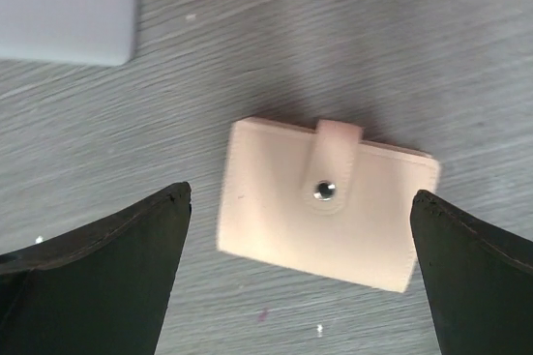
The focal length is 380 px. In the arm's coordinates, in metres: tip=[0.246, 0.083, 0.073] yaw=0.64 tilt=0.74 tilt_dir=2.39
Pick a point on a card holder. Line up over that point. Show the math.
Card holder: pixel (317, 200)
Going straight down, the gripper lands at: (312, 175)
Offset right in the picture ≈ 0.003 m
Offset up in the picture ≈ -0.013 m
Picture right, in the arm's axes = (cos(yaw), sin(yaw)) = (cos(0.64), sin(0.64)) = (0.802, 0.597)
Picture up, in the arm's axes = (-sin(yaw), cos(yaw)) = (-0.597, 0.802)
Move = offset right · picture right + offset up · picture up = 0.003 · (0.802, 0.597) + (-0.013) · (-0.597, 0.802) = (0.010, -0.009) m
Target = tip + move = (0.246, 0.083) + (0.010, -0.009) = (0.256, 0.074) m
Distance to move = √(0.010² + (-0.009)²) = 0.013 m
Lined up already (within 0.02 m)? 0.013 < 0.02, so yes
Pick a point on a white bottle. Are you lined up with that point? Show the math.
White bottle: pixel (64, 11)
Going straight down, the gripper lands at: (312, 175)
Offset right in the picture ≈ -0.094 m
Offset up in the picture ≈ 0.073 m
Picture right, in the arm's axes = (cos(yaw), sin(yaw)) = (cos(0.64), sin(0.64)) = (0.802, 0.597)
Picture up, in the arm's axes = (-sin(yaw), cos(yaw)) = (-0.597, 0.802)
Move = offset right · picture right + offset up · picture up = -0.094 · (0.802, 0.597) + 0.073 · (-0.597, 0.802) = (-0.119, 0.002) m
Target = tip + move = (0.246, 0.083) + (-0.119, 0.002) = (0.127, 0.085) m
Distance to move = √((-0.119)² + 0.002²) = 0.119 m
Lined up (within 0.02 m)? 0.119 ≥ 0.02, so no
